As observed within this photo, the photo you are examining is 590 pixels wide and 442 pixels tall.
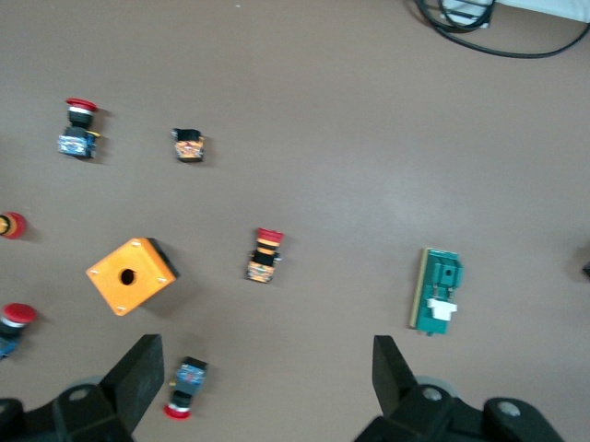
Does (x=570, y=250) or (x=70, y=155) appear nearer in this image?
(x=70, y=155)

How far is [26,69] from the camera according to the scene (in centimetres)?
51.1

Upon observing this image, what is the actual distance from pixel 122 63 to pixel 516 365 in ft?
2.45

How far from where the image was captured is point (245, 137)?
527mm

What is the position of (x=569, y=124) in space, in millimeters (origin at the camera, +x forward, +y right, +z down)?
(552, 424, -156)

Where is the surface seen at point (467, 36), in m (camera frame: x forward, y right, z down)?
(0.544, 0.261, -0.290)

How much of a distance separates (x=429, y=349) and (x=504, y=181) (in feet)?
0.92

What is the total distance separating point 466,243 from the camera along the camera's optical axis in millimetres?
542

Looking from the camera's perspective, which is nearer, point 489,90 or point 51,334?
point 51,334

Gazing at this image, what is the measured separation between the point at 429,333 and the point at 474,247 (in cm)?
14.8

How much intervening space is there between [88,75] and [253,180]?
284 millimetres

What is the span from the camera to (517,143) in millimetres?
548

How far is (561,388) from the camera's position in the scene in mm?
545

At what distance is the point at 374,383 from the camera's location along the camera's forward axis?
0.14m

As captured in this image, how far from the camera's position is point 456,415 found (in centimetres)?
10.0

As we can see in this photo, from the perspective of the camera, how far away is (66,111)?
0.51 m

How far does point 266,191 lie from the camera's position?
1.730 ft

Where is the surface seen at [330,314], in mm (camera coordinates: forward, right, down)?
(530, 49, 133)

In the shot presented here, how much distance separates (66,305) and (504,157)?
68.9 centimetres

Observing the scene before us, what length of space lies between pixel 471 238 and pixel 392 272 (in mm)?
133
